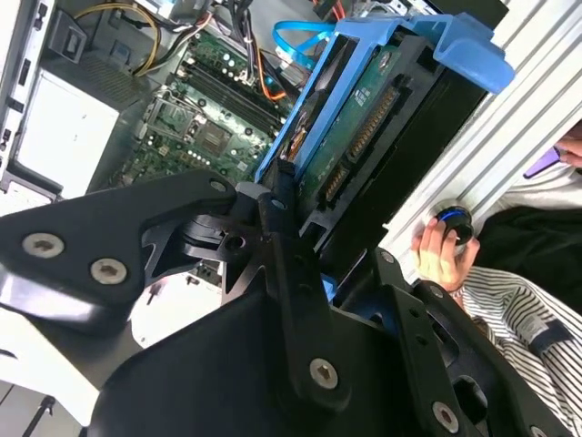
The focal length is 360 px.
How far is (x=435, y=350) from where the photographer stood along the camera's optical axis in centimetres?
8.4

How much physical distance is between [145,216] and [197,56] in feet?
1.47

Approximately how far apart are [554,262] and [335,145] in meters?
0.90

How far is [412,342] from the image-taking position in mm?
82

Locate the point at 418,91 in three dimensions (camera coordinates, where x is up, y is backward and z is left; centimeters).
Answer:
(3.6, -10.3, -3.7)

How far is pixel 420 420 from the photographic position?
0.07 m

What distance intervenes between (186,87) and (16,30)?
0.20m

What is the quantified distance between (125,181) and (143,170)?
1.27 inches

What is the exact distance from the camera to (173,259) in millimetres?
103

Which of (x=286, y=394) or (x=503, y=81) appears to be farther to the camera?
(x=503, y=81)

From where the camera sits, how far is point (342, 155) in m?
0.12

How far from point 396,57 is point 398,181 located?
1.47 inches

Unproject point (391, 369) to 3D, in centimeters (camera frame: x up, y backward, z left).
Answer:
(-3.4, -8.1, -2.3)

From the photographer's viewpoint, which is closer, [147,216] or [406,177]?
[147,216]

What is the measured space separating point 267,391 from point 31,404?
1.64m

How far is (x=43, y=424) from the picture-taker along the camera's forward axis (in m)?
1.25

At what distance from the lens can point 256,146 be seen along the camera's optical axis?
20.97 inches

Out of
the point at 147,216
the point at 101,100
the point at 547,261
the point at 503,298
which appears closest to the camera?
the point at 147,216

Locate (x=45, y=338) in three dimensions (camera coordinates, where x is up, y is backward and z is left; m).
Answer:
(-0.021, -0.061, 0.041)

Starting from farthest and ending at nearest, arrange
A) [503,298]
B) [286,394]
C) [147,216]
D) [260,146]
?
[503,298]
[260,146]
[147,216]
[286,394]

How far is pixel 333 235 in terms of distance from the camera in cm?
12.4

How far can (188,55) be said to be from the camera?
470mm

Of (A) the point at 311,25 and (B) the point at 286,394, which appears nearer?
(B) the point at 286,394
